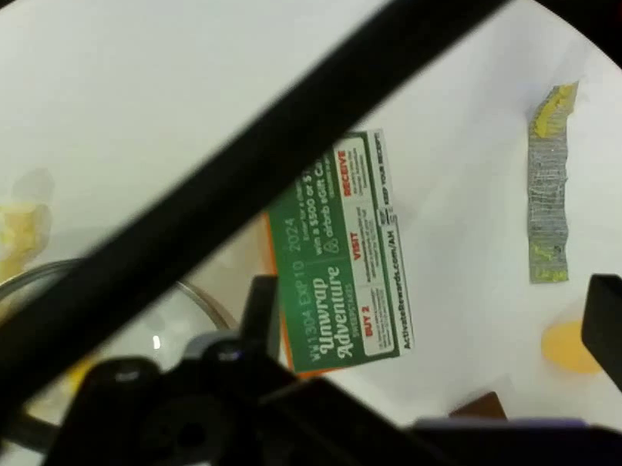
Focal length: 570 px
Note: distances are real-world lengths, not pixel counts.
pixel (392, 216) ↔ pixel (458, 284) distance	15 cm.
estimated depth of pixel (17, 176)	32 cm.
pixel (458, 284) range from camera	35 cm.
